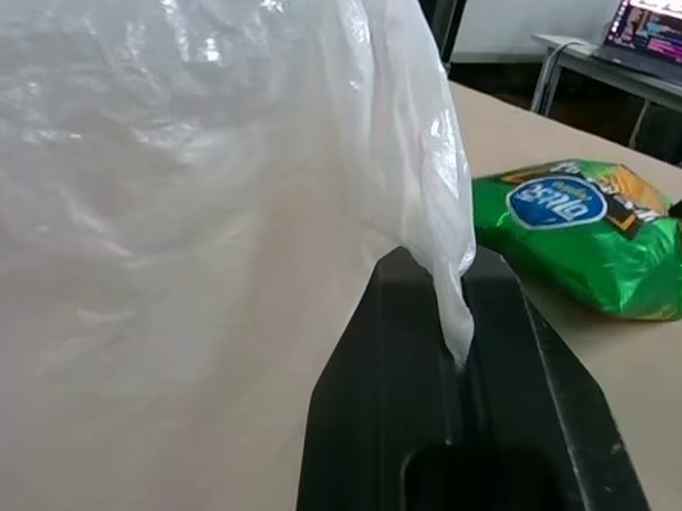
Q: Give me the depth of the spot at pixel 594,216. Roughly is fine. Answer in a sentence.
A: Its depth is about 311 millimetres.
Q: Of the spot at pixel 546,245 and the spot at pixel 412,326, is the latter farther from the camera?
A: no
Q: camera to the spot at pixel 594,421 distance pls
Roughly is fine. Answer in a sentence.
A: It's about 59 millimetres away.
